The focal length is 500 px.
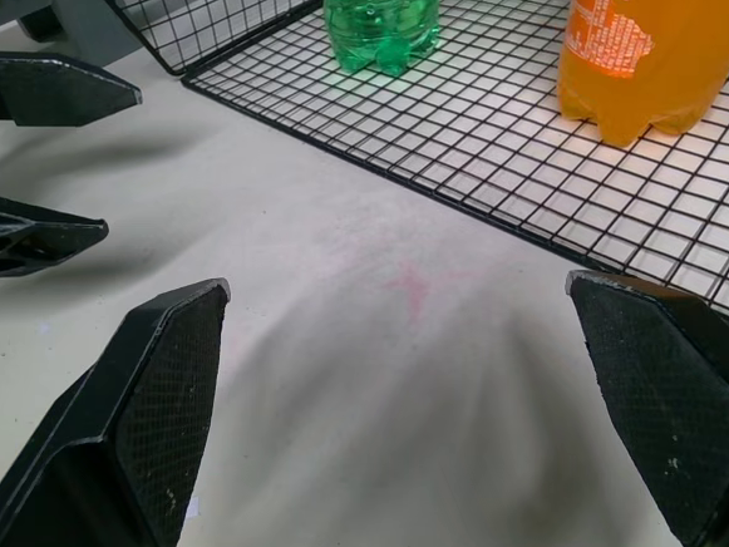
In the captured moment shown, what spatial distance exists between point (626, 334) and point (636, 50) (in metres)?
0.14

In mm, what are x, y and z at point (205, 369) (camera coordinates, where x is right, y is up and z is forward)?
(-29, -17, 89)

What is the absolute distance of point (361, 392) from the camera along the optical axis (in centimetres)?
14.5

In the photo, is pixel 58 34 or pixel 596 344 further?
pixel 58 34

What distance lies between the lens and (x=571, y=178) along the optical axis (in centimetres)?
19.8

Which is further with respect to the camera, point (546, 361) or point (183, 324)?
point (546, 361)

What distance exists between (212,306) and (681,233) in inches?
6.31

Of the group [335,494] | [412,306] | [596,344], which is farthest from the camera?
[412,306]

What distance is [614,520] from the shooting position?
0.11 m

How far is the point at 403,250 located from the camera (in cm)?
18.3

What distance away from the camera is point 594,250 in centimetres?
17.2

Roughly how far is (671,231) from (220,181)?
0.600ft

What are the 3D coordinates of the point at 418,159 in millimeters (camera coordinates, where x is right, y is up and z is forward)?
(24, 50, 220)

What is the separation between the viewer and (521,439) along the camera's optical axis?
13.0 cm

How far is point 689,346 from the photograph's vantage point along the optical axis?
68 millimetres

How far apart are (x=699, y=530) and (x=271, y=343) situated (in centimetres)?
12.1

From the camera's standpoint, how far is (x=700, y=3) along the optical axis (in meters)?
0.17

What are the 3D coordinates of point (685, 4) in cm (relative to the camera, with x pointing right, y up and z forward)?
(10.6, 8.9, 16.5)

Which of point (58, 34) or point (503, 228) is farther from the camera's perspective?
point (58, 34)

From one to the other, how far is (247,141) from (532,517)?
0.20 metres

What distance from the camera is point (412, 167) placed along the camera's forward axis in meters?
0.22

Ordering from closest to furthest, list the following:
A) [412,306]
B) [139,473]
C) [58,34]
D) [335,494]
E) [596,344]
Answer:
[139,473] < [596,344] < [335,494] < [412,306] < [58,34]

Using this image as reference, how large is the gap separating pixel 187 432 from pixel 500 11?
12.53 inches
